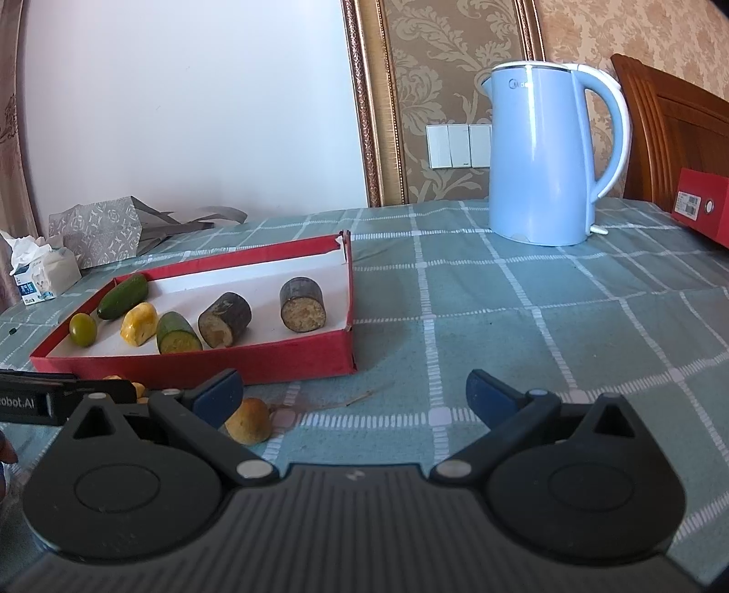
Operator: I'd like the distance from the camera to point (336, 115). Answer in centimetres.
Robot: 69.9
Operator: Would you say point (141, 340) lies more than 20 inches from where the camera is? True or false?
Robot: false
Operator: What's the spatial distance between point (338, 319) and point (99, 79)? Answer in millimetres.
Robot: 1073
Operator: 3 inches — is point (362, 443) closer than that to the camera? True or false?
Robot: false
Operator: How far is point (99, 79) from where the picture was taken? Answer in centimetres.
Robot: 65.3
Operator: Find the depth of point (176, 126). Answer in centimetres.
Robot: 72.5
